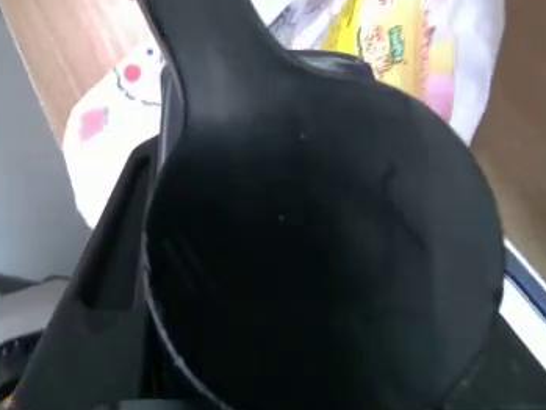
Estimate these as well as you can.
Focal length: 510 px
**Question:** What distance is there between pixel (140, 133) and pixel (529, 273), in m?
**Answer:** 0.242 m.

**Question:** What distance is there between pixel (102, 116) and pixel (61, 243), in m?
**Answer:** 0.851 m.

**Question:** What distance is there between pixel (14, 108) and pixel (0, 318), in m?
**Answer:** 0.540 m.

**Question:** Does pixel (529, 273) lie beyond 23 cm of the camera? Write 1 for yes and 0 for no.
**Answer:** 1

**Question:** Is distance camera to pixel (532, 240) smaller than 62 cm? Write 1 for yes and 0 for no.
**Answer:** 1

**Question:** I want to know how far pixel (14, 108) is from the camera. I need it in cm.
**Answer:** 116.9 cm.

